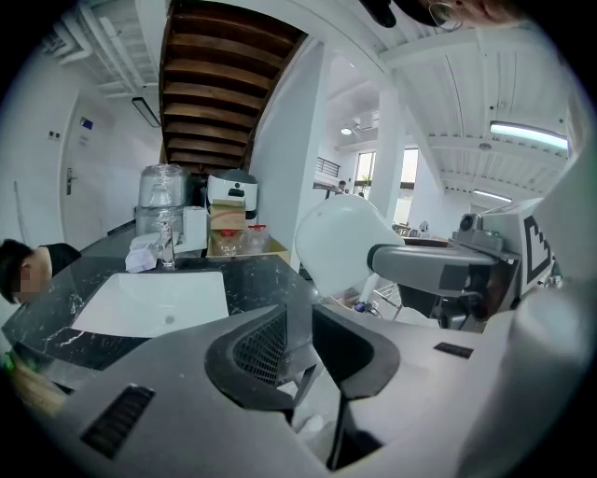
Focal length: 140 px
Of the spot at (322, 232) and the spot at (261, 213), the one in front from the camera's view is the spot at (322, 232).
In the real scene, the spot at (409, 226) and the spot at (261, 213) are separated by 615.9 cm, point to point.
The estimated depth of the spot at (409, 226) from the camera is 503.4 cm.
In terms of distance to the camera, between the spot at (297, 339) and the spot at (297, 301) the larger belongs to the spot at (297, 301).
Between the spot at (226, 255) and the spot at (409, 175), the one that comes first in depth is the spot at (226, 255).
